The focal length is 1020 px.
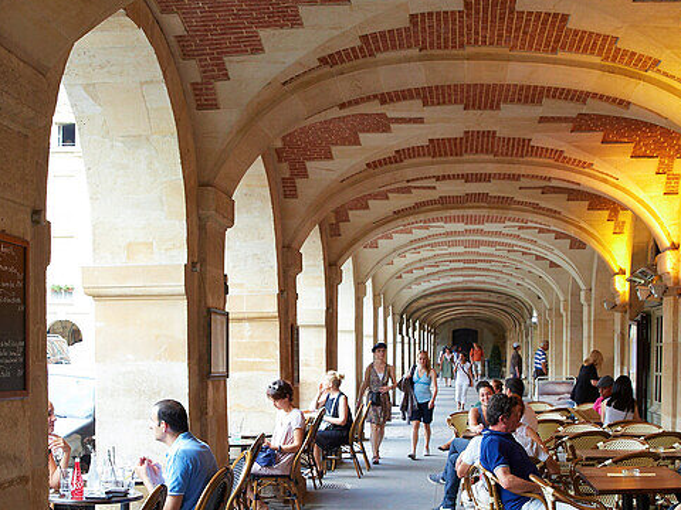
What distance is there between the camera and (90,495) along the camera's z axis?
5575mm

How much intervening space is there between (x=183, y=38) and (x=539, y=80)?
121 inches

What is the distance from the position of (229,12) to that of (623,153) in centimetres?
624

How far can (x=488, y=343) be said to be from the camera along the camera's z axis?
69777 millimetres

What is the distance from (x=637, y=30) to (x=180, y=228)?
3.62 m

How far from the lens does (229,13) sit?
7050 millimetres

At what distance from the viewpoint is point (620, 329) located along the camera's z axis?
17.5 m

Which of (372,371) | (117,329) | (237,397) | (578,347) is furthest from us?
(578,347)

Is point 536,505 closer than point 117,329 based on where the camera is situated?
Yes

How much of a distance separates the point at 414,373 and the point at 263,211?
552 centimetres

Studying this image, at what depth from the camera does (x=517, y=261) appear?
24.7 metres

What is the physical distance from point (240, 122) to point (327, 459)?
6.00 metres

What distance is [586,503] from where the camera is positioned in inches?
236

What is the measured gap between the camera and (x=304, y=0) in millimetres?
7048

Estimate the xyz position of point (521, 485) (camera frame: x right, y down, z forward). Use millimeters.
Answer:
(1059, 1350, 5905)

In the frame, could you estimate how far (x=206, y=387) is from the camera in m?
7.68

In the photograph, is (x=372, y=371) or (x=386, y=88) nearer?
(x=386, y=88)

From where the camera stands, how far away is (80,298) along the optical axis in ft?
85.8

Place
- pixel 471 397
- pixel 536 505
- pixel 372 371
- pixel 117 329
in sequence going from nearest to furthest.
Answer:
pixel 536 505 → pixel 117 329 → pixel 372 371 → pixel 471 397

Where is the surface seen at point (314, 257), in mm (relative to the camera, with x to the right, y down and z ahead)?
(-391, 47, 15317)

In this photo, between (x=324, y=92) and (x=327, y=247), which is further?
(x=327, y=247)

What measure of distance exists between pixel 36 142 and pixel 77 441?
21.6 feet

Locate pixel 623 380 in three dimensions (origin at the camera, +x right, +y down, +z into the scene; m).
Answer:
(3.01, 1.34, 10.84)
